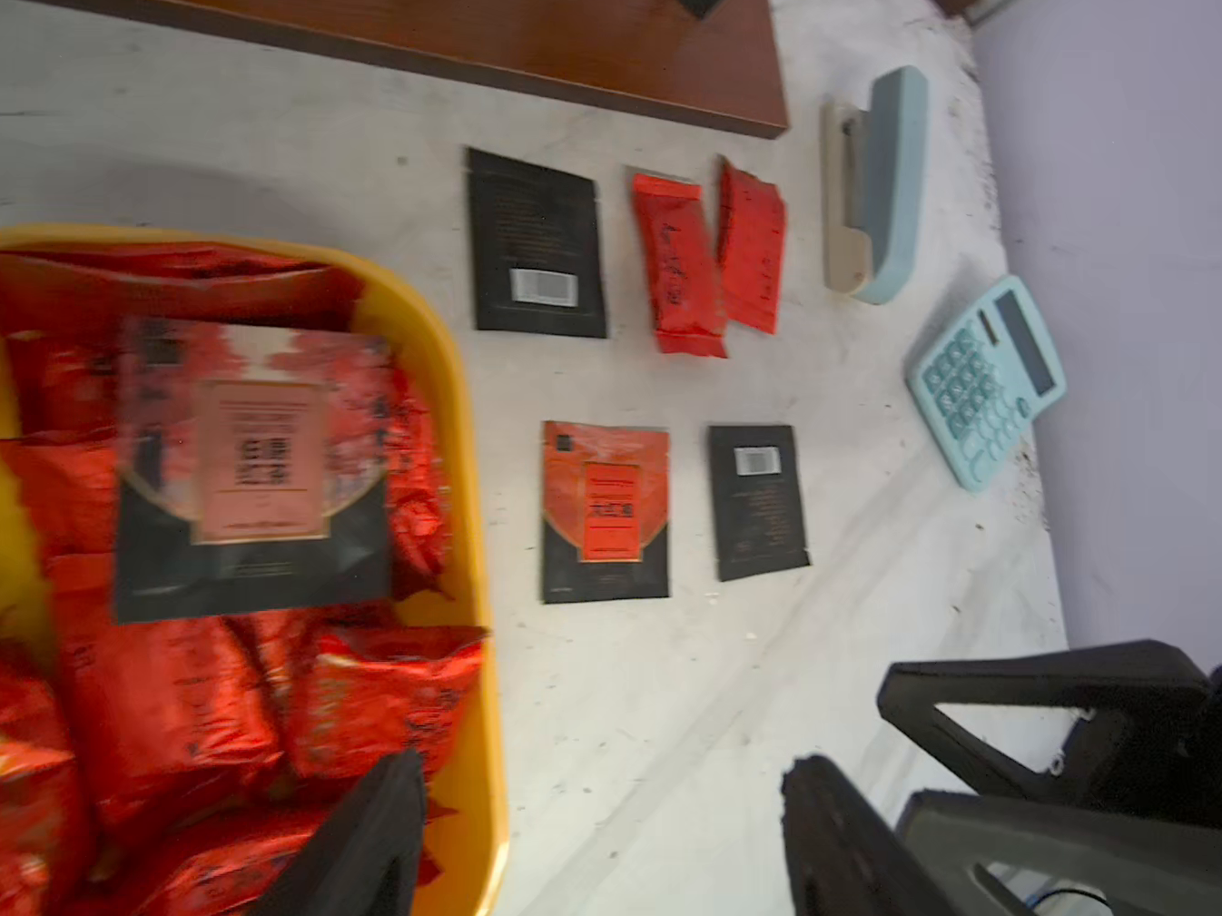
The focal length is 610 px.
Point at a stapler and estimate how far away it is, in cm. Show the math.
Position in the image: (872, 142)
Opposite edges: (870, 302), (876, 80)
Size in pixels = √((876 − 870)² + (302 − 80)²) = 222 px
True size ≈ 15.1 cm
Depth = focal length × true size / size in pixels = 610 × 15.1 / 222 = 41.5 cm
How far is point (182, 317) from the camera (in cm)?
20.2
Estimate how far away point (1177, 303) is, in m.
0.521
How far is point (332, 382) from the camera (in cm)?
21.8
